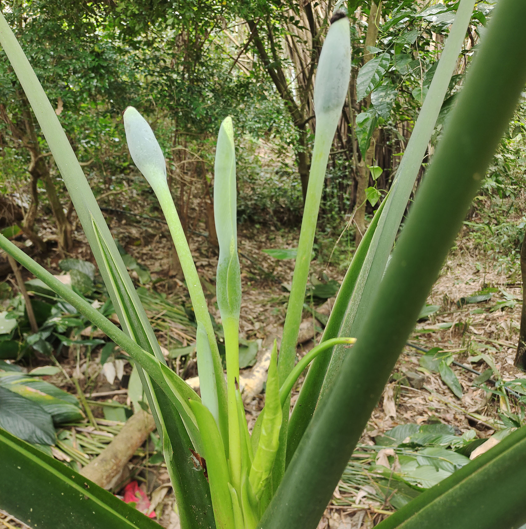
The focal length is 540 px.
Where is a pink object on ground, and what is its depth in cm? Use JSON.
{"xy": [137, 498], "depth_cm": 128.1}
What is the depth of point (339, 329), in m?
0.659
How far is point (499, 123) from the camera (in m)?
0.415
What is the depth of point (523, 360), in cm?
159.4
